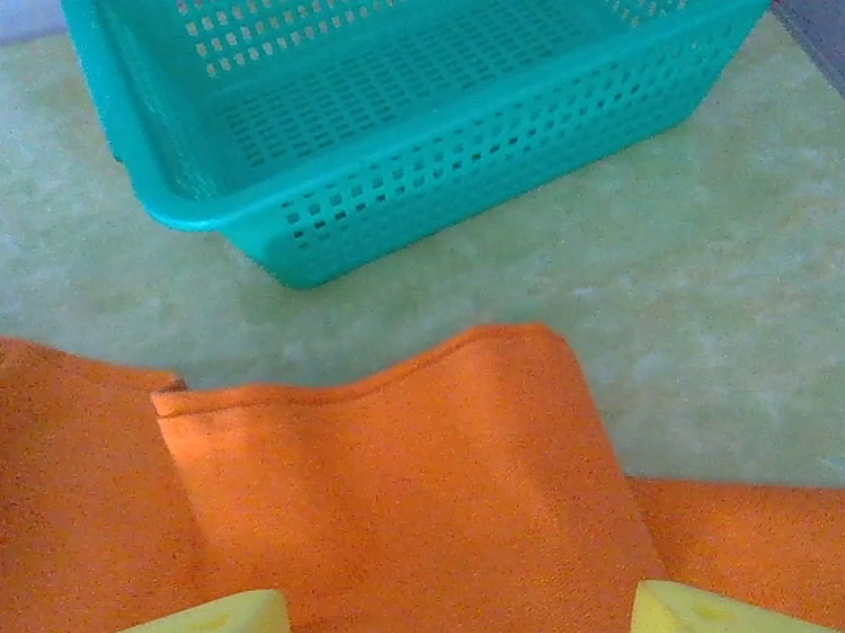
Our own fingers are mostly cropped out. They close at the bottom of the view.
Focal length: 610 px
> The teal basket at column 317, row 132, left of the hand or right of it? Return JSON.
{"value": "left"}
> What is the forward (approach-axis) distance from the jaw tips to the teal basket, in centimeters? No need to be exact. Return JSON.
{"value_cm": 36}
